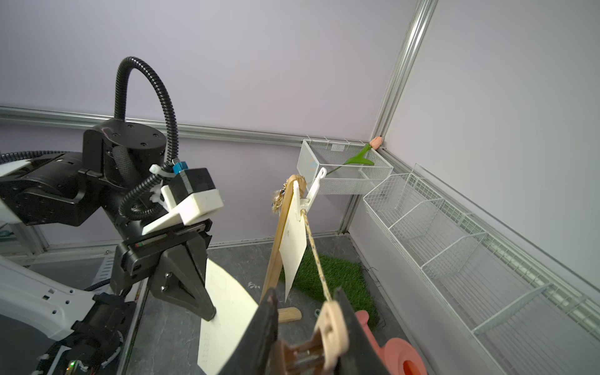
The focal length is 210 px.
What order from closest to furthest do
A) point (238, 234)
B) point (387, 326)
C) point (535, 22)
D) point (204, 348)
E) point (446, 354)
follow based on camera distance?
1. point (204, 348)
2. point (535, 22)
3. point (446, 354)
4. point (387, 326)
5. point (238, 234)

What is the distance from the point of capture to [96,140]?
21.8 centimetres

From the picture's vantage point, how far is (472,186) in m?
0.497

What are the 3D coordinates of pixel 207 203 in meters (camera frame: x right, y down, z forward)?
(-0.087, 0.018, 0.193)

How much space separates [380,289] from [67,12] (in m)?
1.054

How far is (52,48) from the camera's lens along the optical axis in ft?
1.435

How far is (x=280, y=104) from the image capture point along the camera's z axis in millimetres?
636

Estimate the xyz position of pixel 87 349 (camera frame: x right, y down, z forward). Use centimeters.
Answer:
(-39.6, 28.8, 39.0)

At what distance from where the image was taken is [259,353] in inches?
2.57

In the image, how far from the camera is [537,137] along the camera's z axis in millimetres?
396

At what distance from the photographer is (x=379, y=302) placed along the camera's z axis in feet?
2.290

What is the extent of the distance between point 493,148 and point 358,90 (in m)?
0.390

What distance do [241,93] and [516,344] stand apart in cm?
81.5

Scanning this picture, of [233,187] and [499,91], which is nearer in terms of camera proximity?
[499,91]

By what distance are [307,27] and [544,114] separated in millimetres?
538

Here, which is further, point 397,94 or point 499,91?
point 397,94

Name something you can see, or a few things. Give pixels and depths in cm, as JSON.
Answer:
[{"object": "peg", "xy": [331, 327], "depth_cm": 7.5}]

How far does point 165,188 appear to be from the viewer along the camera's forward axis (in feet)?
0.638
